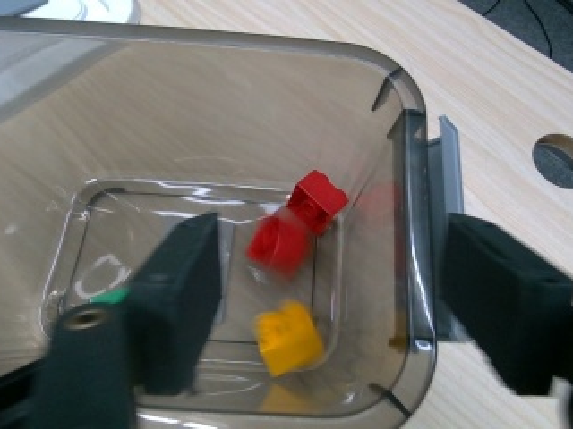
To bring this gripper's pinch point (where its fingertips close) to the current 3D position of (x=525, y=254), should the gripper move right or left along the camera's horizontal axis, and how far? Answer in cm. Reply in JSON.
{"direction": "right", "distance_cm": 3.5}

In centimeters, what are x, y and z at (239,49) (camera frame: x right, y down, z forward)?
(-2.2, -7.6, 17.9)

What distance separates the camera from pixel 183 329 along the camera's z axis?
6.9cm

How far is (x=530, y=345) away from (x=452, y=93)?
12.00 inches

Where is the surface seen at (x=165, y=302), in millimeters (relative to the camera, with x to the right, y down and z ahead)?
(-20, 15, 66)

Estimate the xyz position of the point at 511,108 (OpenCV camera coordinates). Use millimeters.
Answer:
(191, -91, 322)

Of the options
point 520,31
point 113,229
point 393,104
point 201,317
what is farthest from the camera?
point 520,31

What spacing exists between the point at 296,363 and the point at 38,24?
218 millimetres

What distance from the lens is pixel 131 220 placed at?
28.4 cm

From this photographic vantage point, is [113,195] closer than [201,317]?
No

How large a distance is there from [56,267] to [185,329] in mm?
249

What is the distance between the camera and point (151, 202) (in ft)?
0.946

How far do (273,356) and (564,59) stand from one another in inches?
54.81

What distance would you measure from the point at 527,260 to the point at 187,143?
227mm

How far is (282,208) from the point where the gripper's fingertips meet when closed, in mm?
172

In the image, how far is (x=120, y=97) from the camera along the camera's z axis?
0.722 feet

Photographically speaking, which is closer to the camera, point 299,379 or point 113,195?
point 299,379

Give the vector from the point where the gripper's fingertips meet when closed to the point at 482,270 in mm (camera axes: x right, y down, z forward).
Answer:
(28, 5, -33)

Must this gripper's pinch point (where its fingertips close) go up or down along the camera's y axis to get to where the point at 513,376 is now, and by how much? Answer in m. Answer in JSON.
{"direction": "down", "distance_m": 0.024}

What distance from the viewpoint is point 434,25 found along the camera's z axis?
35.4 centimetres

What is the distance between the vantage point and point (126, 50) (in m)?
0.187

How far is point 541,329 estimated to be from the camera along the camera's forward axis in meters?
0.067

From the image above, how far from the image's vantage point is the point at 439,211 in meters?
0.149

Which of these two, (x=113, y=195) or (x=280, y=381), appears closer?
(x=280, y=381)

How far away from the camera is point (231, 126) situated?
0.237 meters

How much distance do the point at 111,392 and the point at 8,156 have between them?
242 millimetres

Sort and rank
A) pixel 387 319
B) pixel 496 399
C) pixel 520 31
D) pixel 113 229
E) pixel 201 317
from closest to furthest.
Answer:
pixel 201 317
pixel 387 319
pixel 496 399
pixel 113 229
pixel 520 31
